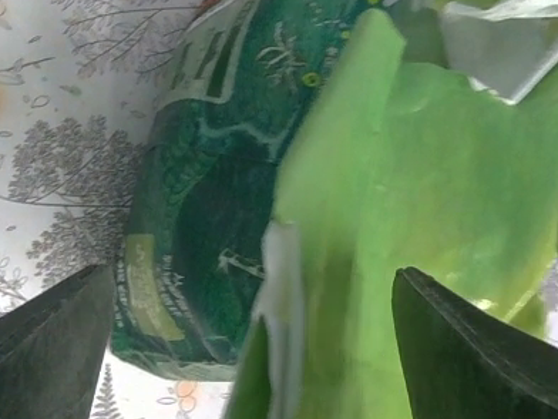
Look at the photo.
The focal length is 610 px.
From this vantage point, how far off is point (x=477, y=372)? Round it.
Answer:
~9 centimetres
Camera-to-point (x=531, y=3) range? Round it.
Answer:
~19 centimetres
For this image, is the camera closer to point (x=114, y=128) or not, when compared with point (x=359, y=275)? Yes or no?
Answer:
No
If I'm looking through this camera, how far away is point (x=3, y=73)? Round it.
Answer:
~26 centimetres
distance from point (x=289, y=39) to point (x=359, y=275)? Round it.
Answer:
~11 centimetres
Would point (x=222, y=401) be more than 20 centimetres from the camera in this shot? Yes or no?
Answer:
Yes
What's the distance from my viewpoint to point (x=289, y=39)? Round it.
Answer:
~23 centimetres
